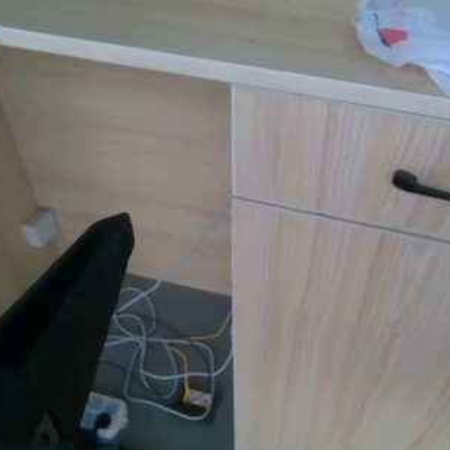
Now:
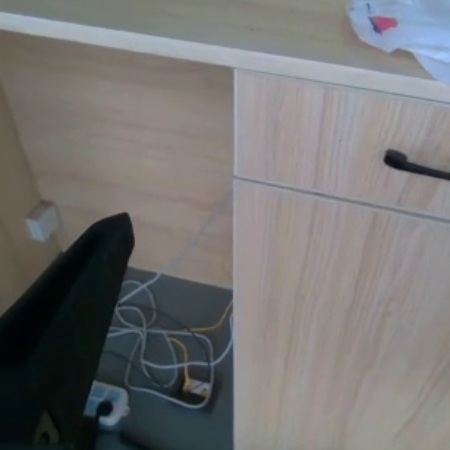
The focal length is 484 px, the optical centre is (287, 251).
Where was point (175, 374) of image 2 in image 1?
[175, 385]
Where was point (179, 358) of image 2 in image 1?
[179, 368]
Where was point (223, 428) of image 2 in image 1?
[224, 442]
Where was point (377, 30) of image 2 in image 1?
[386, 42]
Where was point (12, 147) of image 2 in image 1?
[7, 152]
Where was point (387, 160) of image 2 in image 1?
[396, 181]
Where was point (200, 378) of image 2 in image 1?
[200, 389]
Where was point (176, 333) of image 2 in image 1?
[176, 342]
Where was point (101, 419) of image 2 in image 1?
[100, 432]
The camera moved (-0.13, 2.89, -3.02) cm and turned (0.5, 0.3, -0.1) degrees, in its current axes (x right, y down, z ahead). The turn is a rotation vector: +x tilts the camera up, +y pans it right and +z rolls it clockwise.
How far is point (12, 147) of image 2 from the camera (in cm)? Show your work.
In image 1: (7, 152)
Lens distortion: small
Corrected for the turn = (7, 152) rotated by (-0.5, -0.3, 0.1) degrees = (4, 156)
Disparity in y = 156 - 147 = 9 px, too small to triangulate
Depth ≈ 113.6 cm
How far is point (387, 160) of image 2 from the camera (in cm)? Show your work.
In image 1: (396, 181)
Lens distortion: small
Corrected for the turn = (396, 181) rotated by (-0.5, -0.3, 0.1) degrees = (393, 186)
Disparity in y = 186 - 160 = 26 px
Pixels from centre = 186 - 251 = -65 px
Depth = (focal length · move down - pixels from centre · move ahead) / disparity = (484 · 2.89 - (-65) · (-3.02)) / 26 = (1398.76 - 196.3) / 26 = 1202.46 / 26 = 46.2 cm
